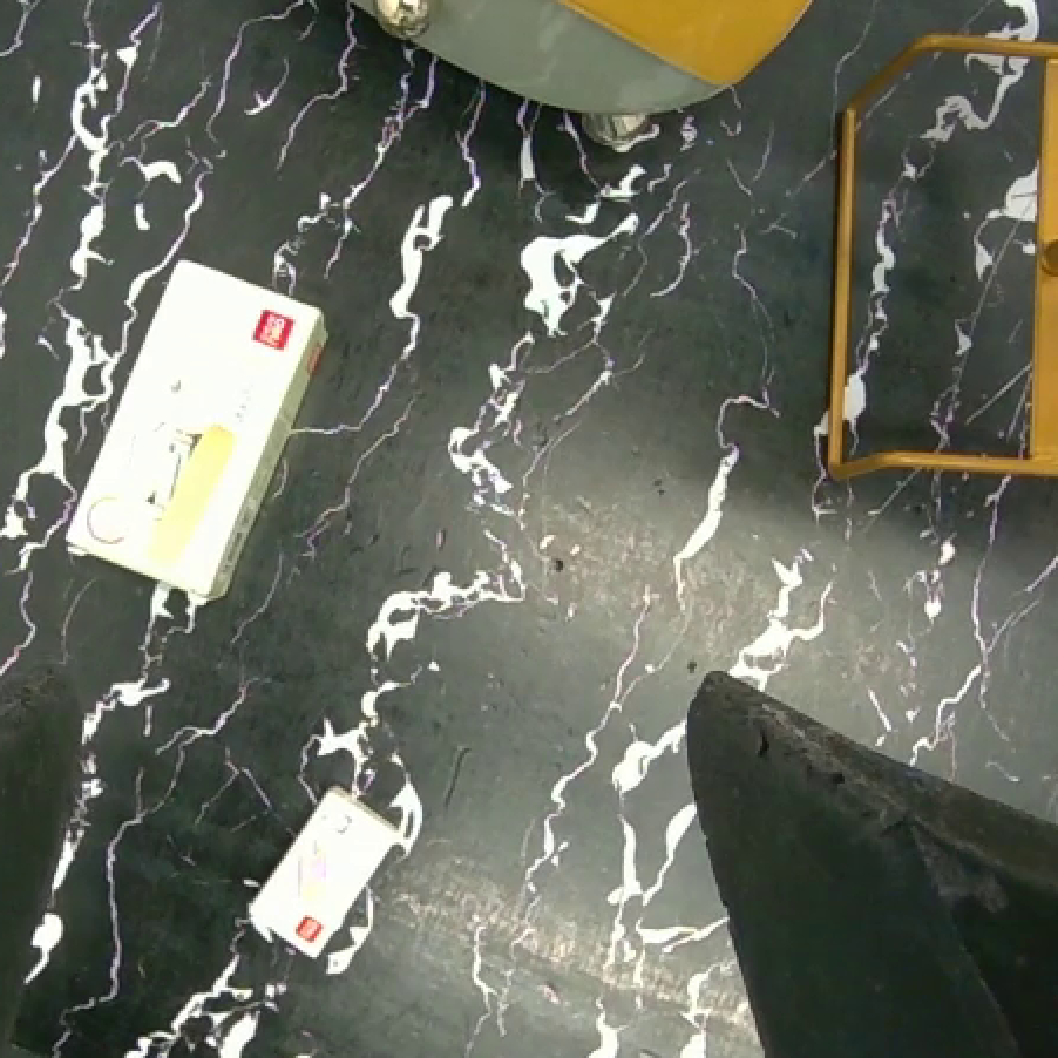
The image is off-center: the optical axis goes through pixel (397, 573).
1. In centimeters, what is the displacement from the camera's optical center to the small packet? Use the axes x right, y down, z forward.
[-2.6, 10.9, 37.3]
